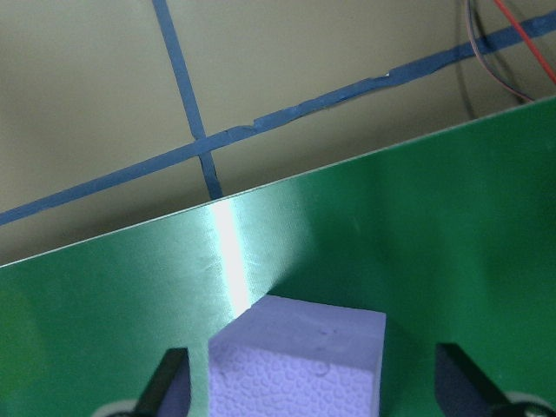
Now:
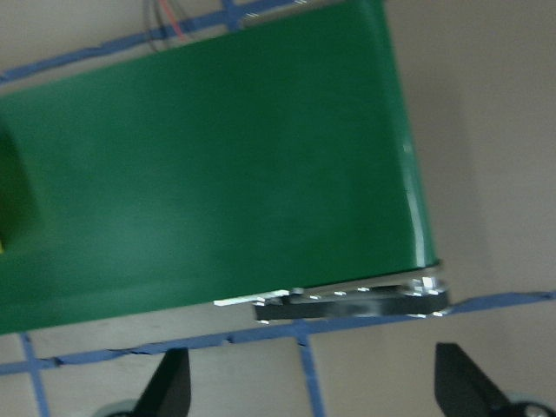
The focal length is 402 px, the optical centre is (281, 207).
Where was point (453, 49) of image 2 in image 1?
out of view
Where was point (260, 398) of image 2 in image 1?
out of view
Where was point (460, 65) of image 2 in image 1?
out of view
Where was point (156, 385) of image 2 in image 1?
on the gripper
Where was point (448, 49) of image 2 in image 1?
out of view
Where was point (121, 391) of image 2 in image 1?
out of view
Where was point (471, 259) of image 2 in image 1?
out of view
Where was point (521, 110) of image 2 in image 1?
out of view
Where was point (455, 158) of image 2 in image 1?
out of view
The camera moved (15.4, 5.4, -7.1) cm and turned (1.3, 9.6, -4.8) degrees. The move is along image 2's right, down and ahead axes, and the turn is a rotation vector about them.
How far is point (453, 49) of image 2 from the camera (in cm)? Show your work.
In image 1: out of view, so can't triangulate
Depth by eye ≈ 28.1 cm
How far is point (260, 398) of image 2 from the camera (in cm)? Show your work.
In image 1: out of view, so can't triangulate
Depth by eye ≈ 32.6 cm
